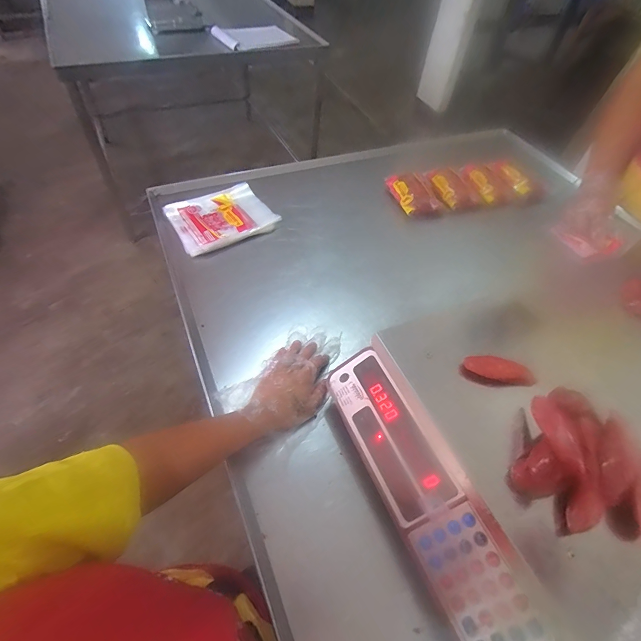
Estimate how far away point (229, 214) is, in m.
0.755
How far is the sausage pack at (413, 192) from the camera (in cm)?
85.7
